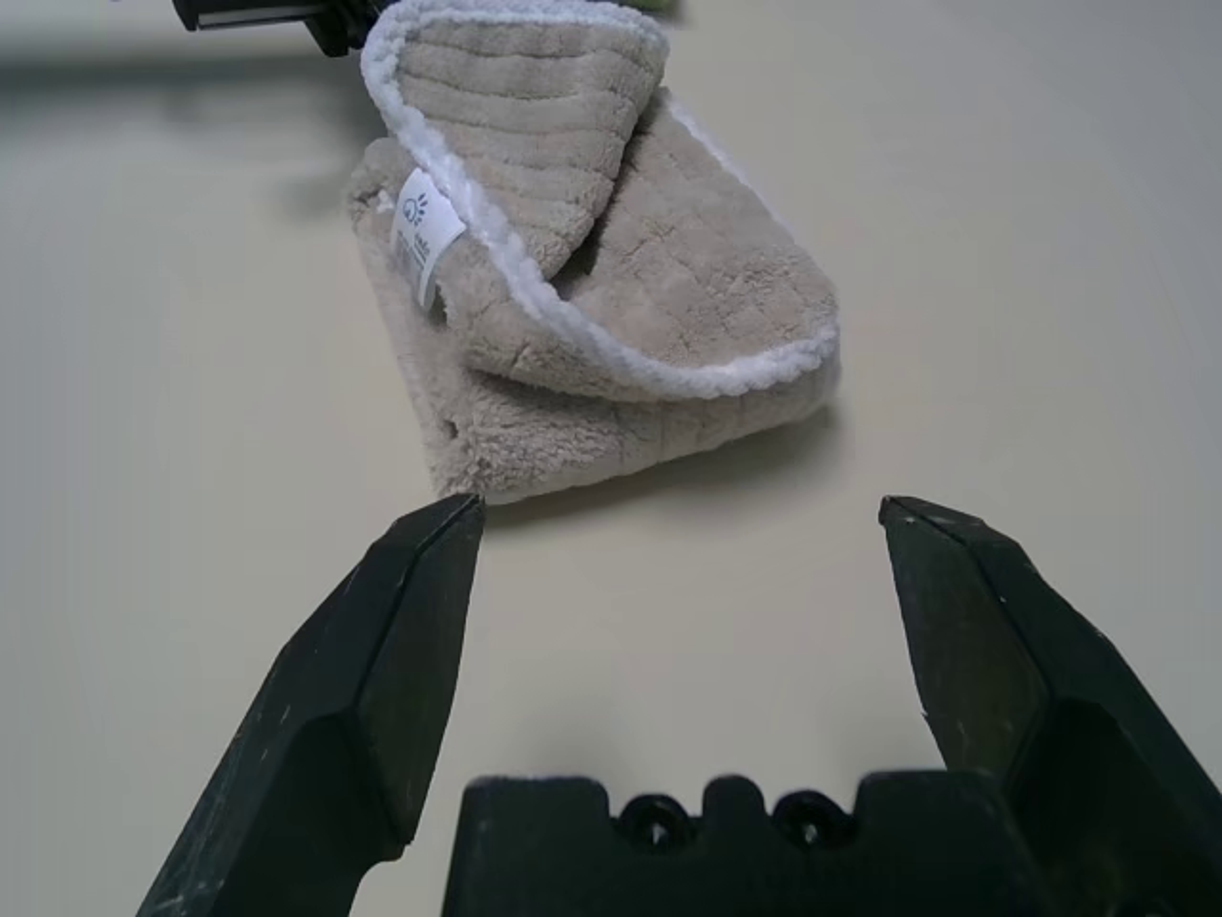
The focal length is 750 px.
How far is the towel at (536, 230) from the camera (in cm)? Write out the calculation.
True span ≈ 13.0 cm
Opposite edges: (371, 283), (731, 168)
Span in pixels = √((731 − 371)² + (283 − 168)²) = 378 px
Depth = focal length × true span / span in pixels = 750 × 13.0 / 378 = 25.8 cm
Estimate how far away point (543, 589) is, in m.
0.200
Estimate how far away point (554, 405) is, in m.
0.209
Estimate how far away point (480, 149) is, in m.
0.233
